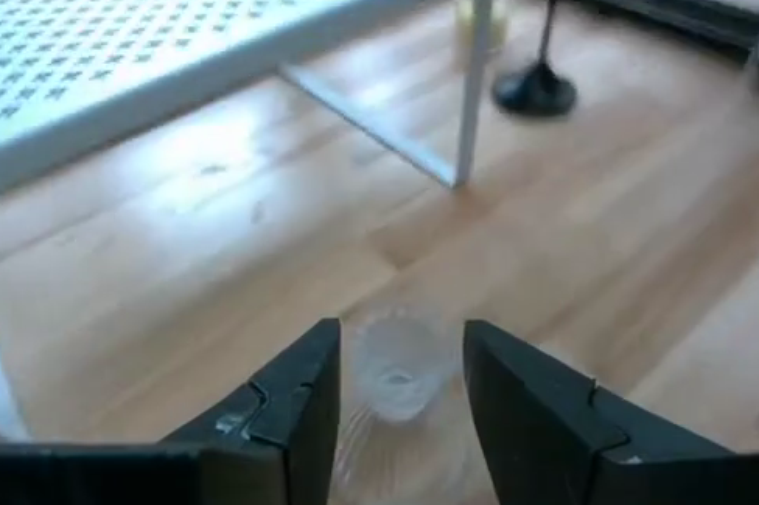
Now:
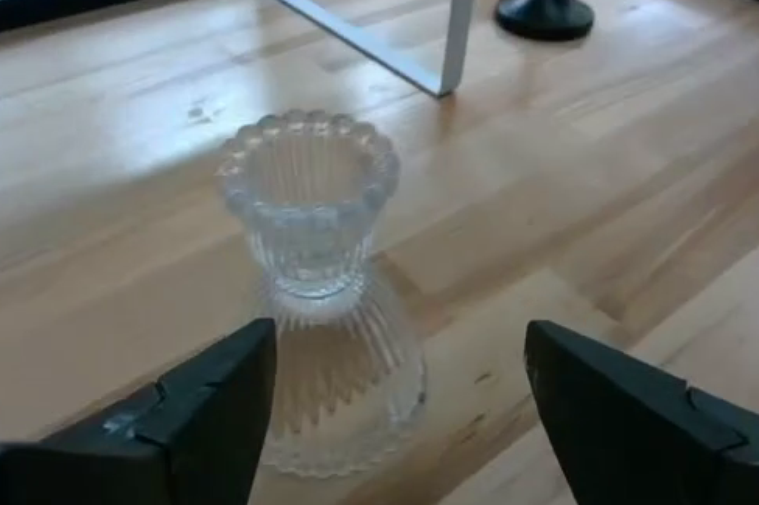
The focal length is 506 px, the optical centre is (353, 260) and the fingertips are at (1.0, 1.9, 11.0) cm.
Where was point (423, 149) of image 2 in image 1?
[444, 242]
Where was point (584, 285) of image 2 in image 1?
[581, 354]
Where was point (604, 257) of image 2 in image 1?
[596, 328]
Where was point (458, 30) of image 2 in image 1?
[469, 124]
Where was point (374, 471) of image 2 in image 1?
out of view
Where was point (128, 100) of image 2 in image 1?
[201, 208]
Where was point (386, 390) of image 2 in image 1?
[440, 460]
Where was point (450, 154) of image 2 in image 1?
[466, 245]
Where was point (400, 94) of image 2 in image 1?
[420, 187]
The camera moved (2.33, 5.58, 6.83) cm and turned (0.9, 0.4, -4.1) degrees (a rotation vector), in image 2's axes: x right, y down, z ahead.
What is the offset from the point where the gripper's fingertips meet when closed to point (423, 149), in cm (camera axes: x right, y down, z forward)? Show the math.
Match in image 1: (444, 242)
Lens distortion: small
With the camera's turn undone = (444, 242) rotated by (-0.9, -0.4, 4.1) degrees = (441, 256)
Shift in y = 256 - 149 = 107 px
Pixels from centre = 256 - 260 = -4 px
Depth = (focal length * move down - pixels from centre * move ahead) / shift = (506 * 5.58 - (-4) * 6.83) / 107 = (2823.48 - (-27.32)) / 107 = 2850.8 / 107 = 26.6 cm
Right of the camera = (x - centre x) * depth / focal length = (423 - 353) * 26.6 / 506 = 3.7 cm
Down from the camera = (y - centre y) * depth / focal length = (149 - 260) * 26.6 / 506 = -5.8 cm
Offset = (right, down, depth) - fingertips = (3.7, -5.8, 26.6) - (1.0, 1.9, 11.0) = (2.7, -7.7, 15.6) cm
Between the fingers? no
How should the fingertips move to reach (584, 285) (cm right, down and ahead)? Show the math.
Match in image 1: (581, 354)
Lens distortion: small
With the camera's turn undone = (581, 354) rotated by (-0.9, -0.4, 4.1) degrees = (570, 378)
Shift in y = 378 - 285 = 93 px
Pixels from centre = 378 - 260 = 118 px
Depth = (focal length * move down - pixels from centre * move ahead) / shift = (506 * 5.58 - 118 * 6.83) / 93 = (2823.48 - 805.94) / 93 = 2017.54 / 93 = 21.7 cm
Right of the camera = (x - centre x) * depth / focal length = (584 - 353) * 21.7 / 506 = 9.9 cm
Down from the camera = (y - centre y) * depth / focal length = (285 - 260) * 21.7 / 506 = 1.1 cm
Offset = (right, down, depth) - fingertips = (9.9, 1.1, 21.7) - (1.0, 1.9, 11.0) = (8.9, -0.8, 10.7) cm
Between the fingers? no
